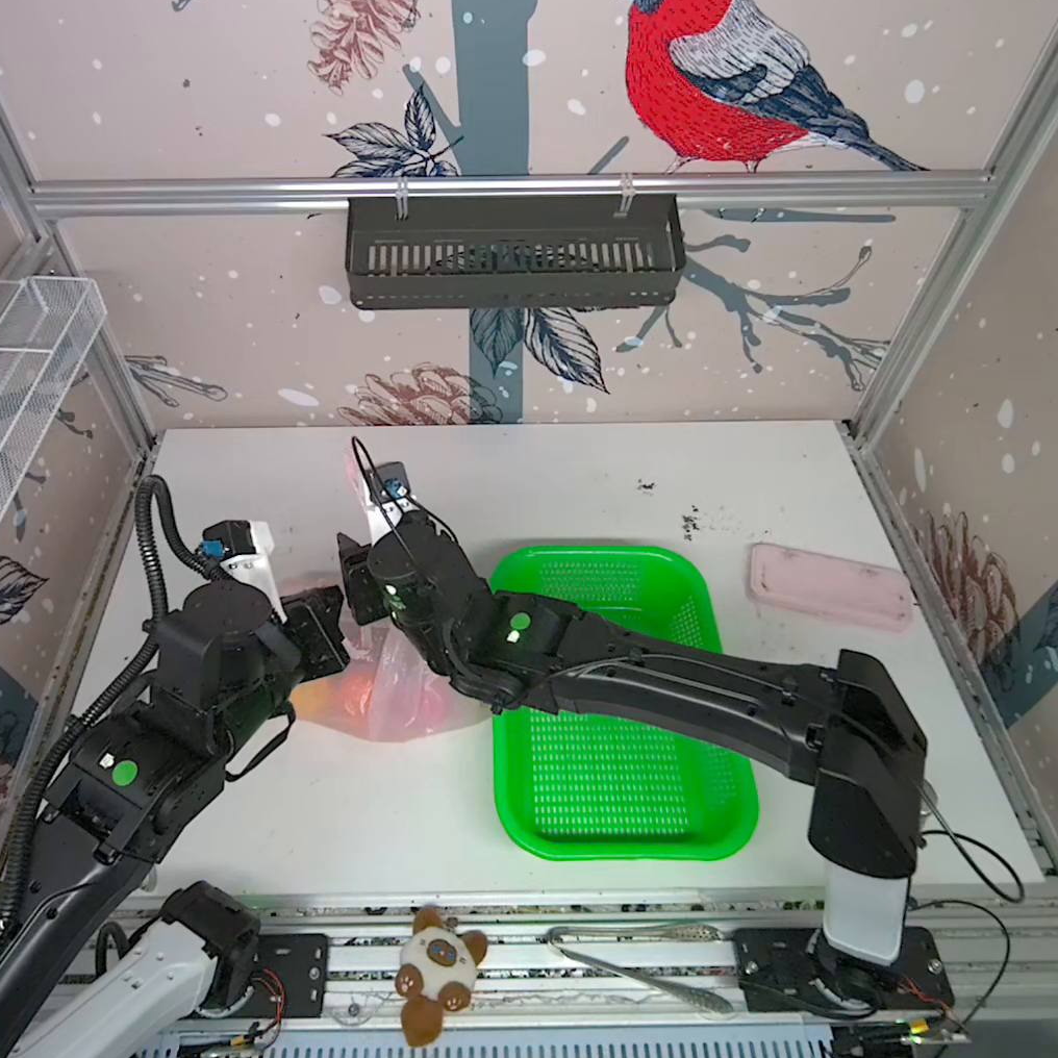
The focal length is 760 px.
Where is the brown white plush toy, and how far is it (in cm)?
(441, 962), 72.6 cm
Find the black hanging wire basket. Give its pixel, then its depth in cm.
(391, 265), 96.3 cm
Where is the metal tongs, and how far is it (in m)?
(695, 933), 0.771 m
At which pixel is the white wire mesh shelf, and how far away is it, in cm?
(15, 372), 88.9 cm
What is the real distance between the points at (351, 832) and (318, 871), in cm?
5.3
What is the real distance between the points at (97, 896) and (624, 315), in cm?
98.4
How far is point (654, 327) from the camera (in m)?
1.16
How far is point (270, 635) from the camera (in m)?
0.50
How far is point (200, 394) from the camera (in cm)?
123.8
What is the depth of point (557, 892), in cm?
80.4
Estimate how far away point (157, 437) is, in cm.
127.9
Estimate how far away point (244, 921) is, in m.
0.67
